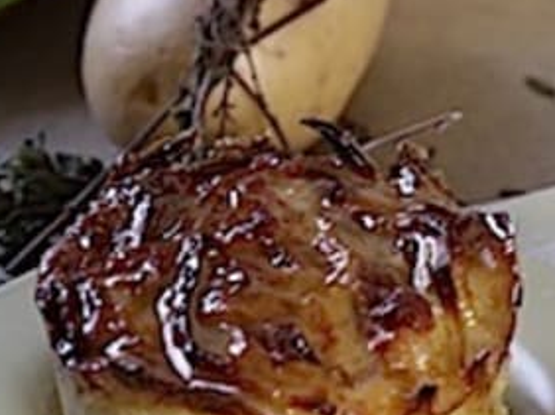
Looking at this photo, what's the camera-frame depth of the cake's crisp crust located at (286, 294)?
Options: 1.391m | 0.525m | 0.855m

0.525m

